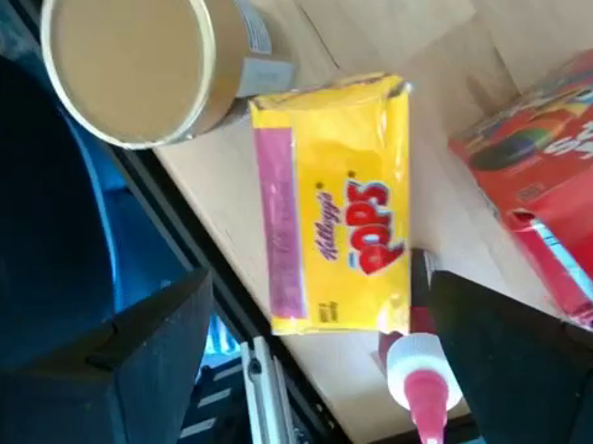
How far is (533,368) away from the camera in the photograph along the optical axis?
7.0cm

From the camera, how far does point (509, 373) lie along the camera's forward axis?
2.98 inches

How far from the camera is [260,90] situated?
0.17 metres

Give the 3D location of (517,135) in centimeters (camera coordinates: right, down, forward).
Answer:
(8.1, -3.2, 14.9)

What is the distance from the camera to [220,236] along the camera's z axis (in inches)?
10.06

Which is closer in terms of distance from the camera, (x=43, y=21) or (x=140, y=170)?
(x=43, y=21)

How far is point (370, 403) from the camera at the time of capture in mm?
269

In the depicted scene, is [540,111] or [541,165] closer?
[541,165]

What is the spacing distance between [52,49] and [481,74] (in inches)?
7.14

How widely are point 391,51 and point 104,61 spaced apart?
0.14m

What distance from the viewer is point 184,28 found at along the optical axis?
4.43 inches

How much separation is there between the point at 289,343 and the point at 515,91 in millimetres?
196

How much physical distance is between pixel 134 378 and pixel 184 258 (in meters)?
0.20

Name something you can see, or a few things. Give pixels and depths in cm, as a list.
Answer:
- gold-lidded can (135, 62): 11.9 cm
- small pink-capped bottle (419, 378): 13.9 cm
- red box (586, 185): 9.3 cm

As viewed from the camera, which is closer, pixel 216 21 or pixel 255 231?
pixel 216 21

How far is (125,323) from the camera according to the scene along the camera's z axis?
0.235 feet

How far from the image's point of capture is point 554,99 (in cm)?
15.4

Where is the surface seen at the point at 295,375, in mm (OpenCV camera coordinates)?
(-1, 106, 277)
